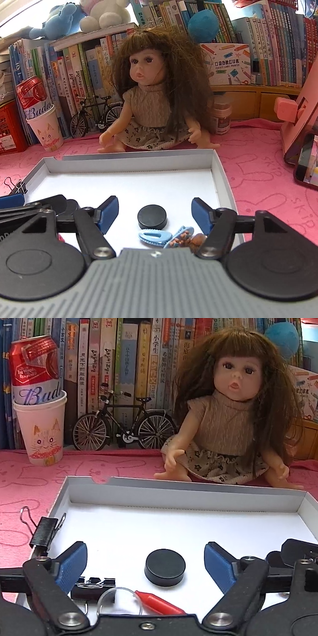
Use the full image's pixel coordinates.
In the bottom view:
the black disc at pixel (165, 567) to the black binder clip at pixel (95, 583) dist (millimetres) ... 59
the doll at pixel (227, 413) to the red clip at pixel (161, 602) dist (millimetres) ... 261
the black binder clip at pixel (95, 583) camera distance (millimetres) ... 168
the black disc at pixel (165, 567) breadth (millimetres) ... 32
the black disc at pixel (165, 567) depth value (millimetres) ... 196
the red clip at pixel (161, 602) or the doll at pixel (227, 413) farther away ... doll
